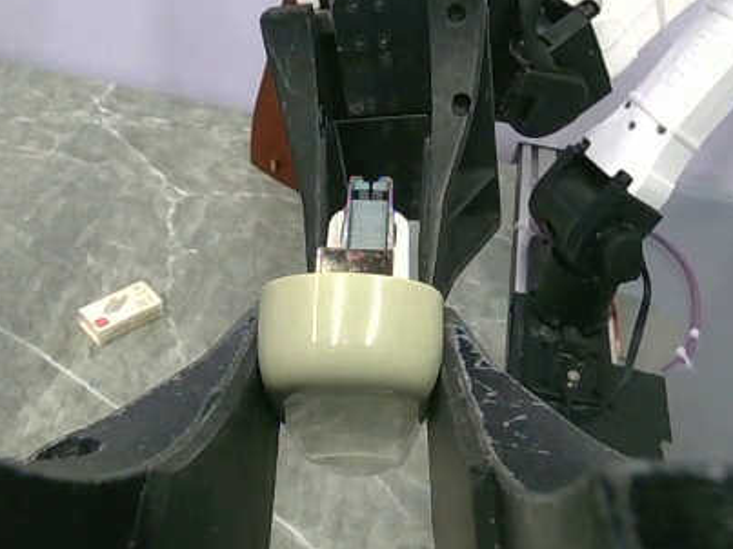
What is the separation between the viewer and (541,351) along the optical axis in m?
0.563

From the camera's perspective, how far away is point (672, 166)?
0.487 m

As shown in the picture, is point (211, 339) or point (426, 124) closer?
point (426, 124)

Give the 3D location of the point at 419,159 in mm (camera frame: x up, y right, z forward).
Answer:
(49, 23, 302)

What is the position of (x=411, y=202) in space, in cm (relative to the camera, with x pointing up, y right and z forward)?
(3.2, 2.0, 31.2)

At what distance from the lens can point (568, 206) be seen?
51.0 centimetres

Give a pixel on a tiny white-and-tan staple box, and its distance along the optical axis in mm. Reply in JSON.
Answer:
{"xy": [120, 315], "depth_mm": 539}

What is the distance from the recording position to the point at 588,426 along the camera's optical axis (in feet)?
1.710

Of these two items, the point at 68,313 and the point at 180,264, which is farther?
the point at 180,264

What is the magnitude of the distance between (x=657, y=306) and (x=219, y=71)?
0.561m

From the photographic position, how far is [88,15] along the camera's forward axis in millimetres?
840

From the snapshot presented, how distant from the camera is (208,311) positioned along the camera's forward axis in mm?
574

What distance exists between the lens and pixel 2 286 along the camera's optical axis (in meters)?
0.571

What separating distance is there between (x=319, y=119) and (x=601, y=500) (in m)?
0.249

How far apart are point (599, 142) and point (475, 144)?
254mm

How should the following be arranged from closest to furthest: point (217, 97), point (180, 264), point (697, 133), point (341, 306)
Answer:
point (341, 306) → point (697, 133) → point (180, 264) → point (217, 97)

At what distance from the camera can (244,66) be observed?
83.9 cm

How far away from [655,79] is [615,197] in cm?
8.7
